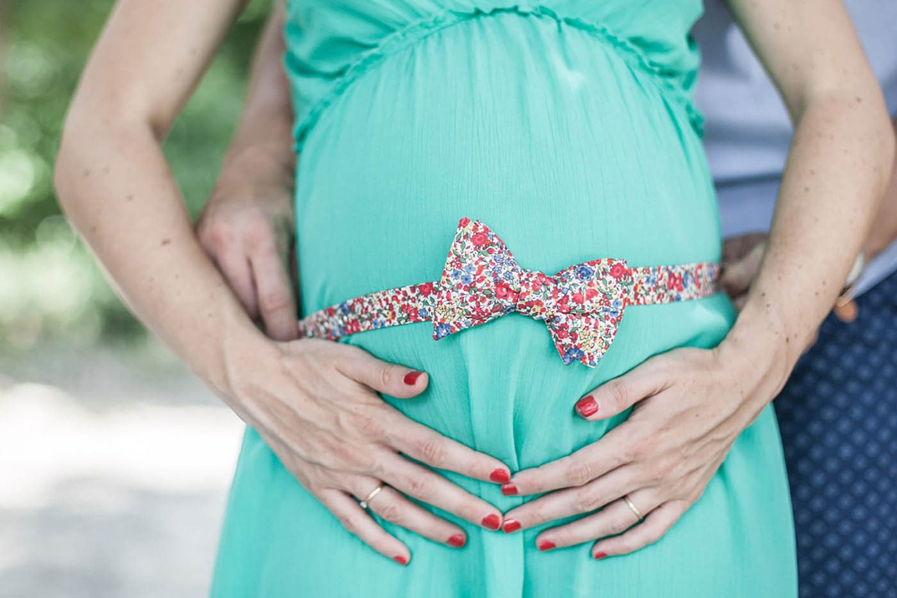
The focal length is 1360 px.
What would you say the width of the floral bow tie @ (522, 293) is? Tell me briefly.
10.0 cm, roughly.

